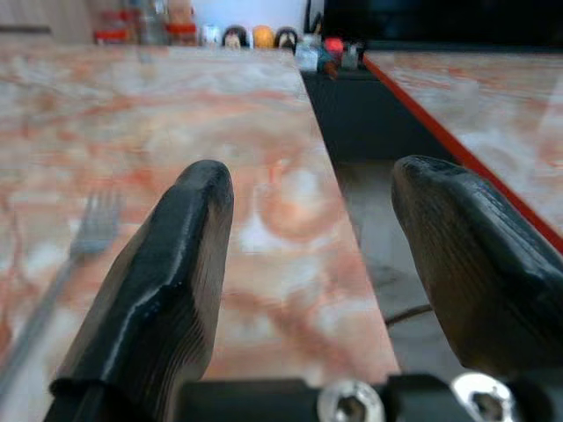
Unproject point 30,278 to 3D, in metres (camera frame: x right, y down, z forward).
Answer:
(-0.138, 0.038, 0.192)

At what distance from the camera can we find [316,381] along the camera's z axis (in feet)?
0.477

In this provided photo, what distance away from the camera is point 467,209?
0.066 m

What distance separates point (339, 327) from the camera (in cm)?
17.0

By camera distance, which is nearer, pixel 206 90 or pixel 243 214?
pixel 243 214

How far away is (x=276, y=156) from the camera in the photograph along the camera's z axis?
0.339m

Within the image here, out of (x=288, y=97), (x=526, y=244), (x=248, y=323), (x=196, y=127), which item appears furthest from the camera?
(x=288, y=97)

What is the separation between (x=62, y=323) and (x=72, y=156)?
0.217 m

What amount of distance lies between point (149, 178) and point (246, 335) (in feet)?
0.589

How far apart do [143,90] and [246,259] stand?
398 millimetres

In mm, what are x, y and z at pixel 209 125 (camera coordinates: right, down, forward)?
(-85, -96, 410)

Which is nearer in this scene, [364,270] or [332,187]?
[364,270]

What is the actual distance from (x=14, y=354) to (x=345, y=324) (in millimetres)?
147

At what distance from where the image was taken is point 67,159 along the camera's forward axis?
1.067ft

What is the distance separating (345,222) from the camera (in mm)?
246

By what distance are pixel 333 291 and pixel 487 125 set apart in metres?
0.384

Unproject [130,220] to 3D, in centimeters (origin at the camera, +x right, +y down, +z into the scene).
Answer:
(-10.3, 0.8, 23.8)

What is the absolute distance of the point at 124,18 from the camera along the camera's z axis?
1018mm

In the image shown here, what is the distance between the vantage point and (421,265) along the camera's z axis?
0.271ft

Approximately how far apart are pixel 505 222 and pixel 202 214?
5.5 centimetres

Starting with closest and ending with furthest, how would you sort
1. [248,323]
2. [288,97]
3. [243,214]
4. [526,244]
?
[526,244] → [248,323] → [243,214] → [288,97]

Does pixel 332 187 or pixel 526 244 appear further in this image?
pixel 332 187

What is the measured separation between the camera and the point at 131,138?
370 mm
